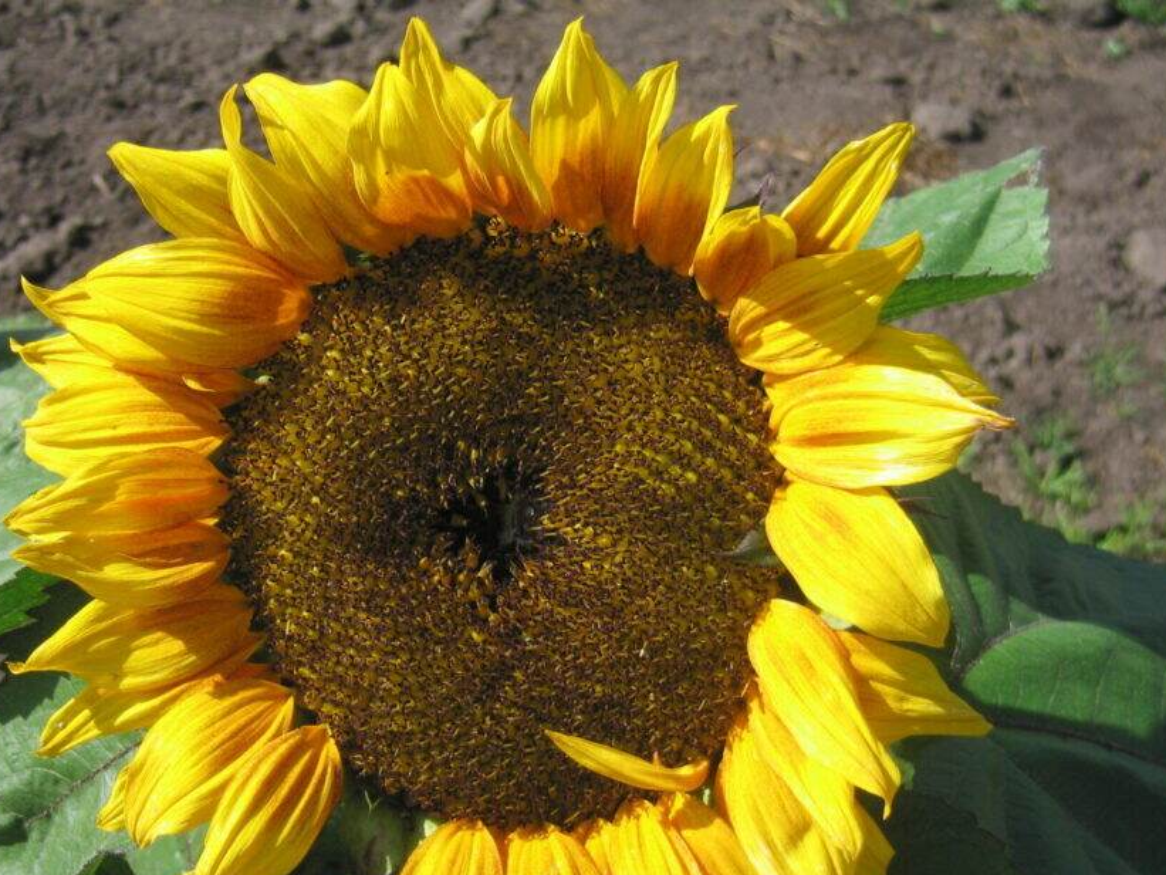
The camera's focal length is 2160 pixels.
### I'd like the distance from the camera to the yellow petal at x=179, y=306. Measure in cm. Just the number.
53.1

### Would the curled petal at x=872, y=425 make it through a 6 centimetres-wide passage? (yes/no)
yes

### What length does the yellow petal at x=179, y=306 have, in cm? Just the number.
6.7

### i wonder if the yellow petal at x=179, y=306 is wider than 2 centimetres
(yes/no)
yes

### So how far away from us is the curled petal at x=872, y=425 in this picture, in cm? Just the number.
49.6

### Ignore everything else; how wide is the sunflower center disc at x=504, y=519, in cm? Just the number.
14.7

### How far does the camera sit from the sunflower center disc at x=504, y=519, in cm? Just the number.
54.1

### Tell me the actual length of the curled petal at x=872, y=425. Measure in cm. Just the number.
5.5

